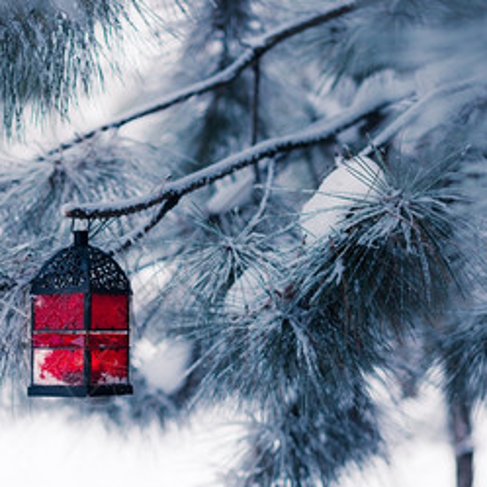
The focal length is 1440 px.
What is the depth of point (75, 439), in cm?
277.0
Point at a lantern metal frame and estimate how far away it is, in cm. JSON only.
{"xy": [85, 282], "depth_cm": 175.1}
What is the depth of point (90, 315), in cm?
175.2
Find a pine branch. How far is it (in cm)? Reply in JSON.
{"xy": [235, 163], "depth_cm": 199.8}
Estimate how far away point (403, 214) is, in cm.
173.3
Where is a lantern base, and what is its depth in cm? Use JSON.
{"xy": [79, 390], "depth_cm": 174.3}
